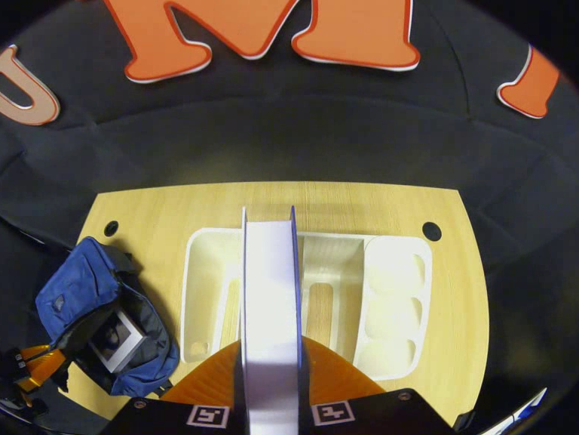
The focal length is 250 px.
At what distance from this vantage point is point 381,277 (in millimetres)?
299

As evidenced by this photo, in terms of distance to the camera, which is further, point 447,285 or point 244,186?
point 244,186

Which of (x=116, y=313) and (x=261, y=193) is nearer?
(x=116, y=313)

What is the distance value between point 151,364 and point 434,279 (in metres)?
0.641

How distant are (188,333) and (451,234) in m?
0.629

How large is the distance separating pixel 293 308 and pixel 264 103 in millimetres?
318

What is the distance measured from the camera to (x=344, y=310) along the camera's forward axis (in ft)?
1.313

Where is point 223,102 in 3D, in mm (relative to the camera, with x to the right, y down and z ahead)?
(-91, -195, 310)

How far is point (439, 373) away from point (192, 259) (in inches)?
23.03

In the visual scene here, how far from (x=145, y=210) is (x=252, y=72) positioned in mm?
496

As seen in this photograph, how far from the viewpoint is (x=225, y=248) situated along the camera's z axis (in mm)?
375

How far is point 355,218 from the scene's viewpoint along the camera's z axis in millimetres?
541

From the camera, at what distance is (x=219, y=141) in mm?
411

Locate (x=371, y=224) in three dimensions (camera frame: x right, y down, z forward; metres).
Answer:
(0.188, 0.015, 0.533)

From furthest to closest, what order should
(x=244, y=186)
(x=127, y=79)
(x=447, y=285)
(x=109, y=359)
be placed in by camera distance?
(x=244, y=186), (x=447, y=285), (x=109, y=359), (x=127, y=79)

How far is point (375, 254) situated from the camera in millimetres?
308

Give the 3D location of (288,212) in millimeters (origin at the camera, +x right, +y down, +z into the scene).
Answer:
(-2, -13, 550)

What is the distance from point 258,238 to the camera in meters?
0.135

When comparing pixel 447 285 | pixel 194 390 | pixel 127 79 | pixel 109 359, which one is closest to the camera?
pixel 194 390

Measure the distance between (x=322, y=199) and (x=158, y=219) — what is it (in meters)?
0.411

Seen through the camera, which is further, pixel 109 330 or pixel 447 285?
pixel 447 285

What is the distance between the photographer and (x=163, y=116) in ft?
1.060

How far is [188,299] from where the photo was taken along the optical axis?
320mm
